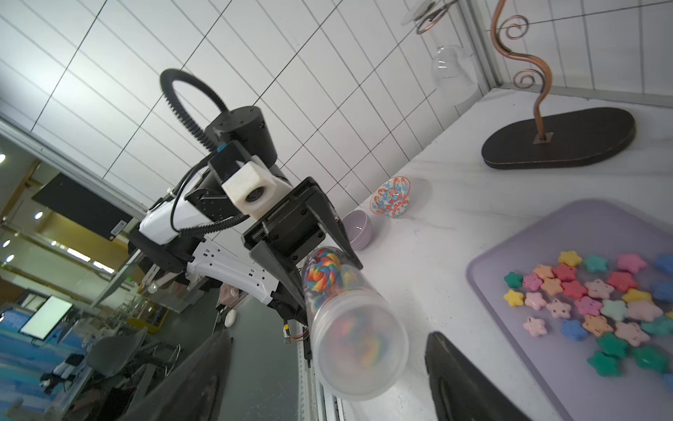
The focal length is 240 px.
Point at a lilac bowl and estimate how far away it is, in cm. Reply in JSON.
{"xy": [356, 221], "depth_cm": 68.0}
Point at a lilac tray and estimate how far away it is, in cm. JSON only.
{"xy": [590, 227], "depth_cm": 34.6}
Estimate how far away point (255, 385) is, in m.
0.629
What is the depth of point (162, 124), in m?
0.636
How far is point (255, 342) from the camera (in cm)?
74.4
